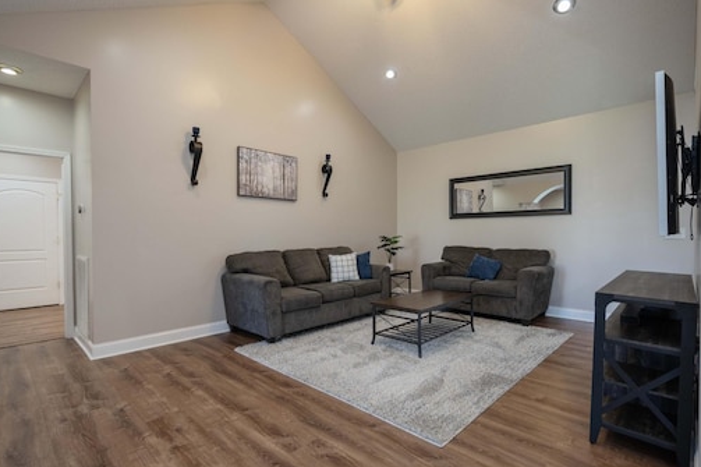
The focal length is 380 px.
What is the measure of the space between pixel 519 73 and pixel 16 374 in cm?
560

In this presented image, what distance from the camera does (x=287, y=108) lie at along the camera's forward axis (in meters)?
4.79

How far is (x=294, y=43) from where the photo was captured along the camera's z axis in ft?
16.1

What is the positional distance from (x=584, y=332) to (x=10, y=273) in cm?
753

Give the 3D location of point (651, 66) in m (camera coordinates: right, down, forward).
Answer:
(2.97, -1.65, 3.90)

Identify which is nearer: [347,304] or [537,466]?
[537,466]

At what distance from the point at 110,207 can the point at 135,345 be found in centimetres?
128

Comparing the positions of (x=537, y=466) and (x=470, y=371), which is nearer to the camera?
(x=537, y=466)

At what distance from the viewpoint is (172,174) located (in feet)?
12.2

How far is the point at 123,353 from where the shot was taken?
130 inches

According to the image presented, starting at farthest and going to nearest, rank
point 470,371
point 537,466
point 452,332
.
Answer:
point 452,332 > point 470,371 > point 537,466

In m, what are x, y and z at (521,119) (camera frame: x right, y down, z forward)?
(2.22, -1.48, 5.04)

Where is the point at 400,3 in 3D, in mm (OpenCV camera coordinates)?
(519, -2415, 4065)

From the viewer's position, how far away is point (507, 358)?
318 centimetres

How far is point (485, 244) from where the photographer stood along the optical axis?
18.0 feet

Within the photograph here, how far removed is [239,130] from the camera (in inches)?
167

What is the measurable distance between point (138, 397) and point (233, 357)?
897 millimetres

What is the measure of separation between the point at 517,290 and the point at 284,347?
104 inches

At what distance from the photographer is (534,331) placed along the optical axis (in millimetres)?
4076

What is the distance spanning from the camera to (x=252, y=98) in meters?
4.39

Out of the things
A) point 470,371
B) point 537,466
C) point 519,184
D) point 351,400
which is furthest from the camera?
point 519,184

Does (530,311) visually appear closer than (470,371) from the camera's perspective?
No

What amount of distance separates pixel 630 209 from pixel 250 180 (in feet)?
14.2
